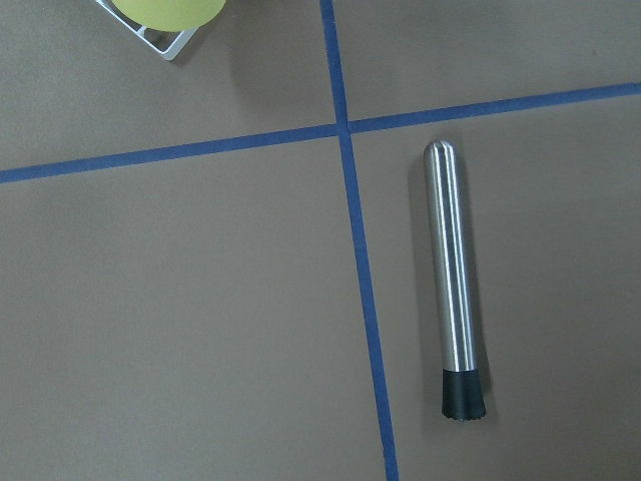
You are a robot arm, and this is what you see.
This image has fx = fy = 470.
- What is the depth value of the spot at pixel column 408, row 93? Use metres. Tell me briefly.
- 0.369 m.
- Report the depth value at the spot at pixel column 212, row 99. Use metres. Answer in a sentence.
- It's 0.369 m away.
- Compute the norm of the vector from the spot at pixel column 212, row 99 to the spot at pixel column 597, row 435. Use metres. Answer in a sentence.
- It's about 0.406 m.
- From this vantage point, how far off is the spot at pixel column 168, row 17? Use metres. Answer in a sentence.
- I'd say 0.281 m.
- What's the depth to the spot at pixel column 174, row 374? Use metres. Answer in a sentence.
- I'd say 0.372 m.
